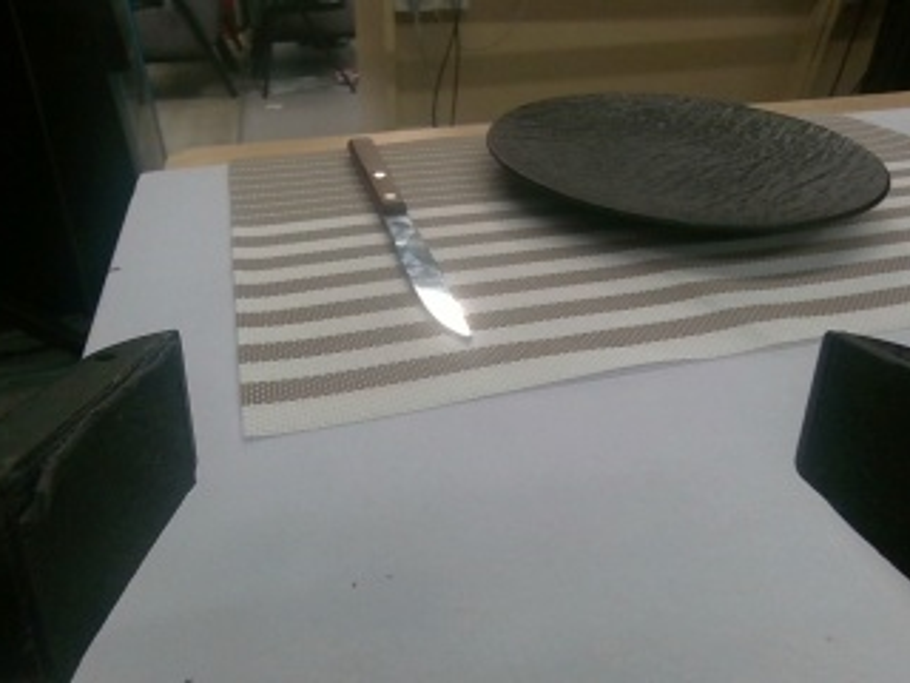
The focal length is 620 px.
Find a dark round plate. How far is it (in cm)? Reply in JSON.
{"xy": [675, 160], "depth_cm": 36.6}
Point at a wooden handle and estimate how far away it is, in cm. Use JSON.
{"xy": [376, 177], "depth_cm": 33.1}
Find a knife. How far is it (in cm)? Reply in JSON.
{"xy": [419, 263], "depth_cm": 27.4}
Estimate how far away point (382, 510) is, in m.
0.170
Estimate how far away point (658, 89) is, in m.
1.661
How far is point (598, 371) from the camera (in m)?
0.217
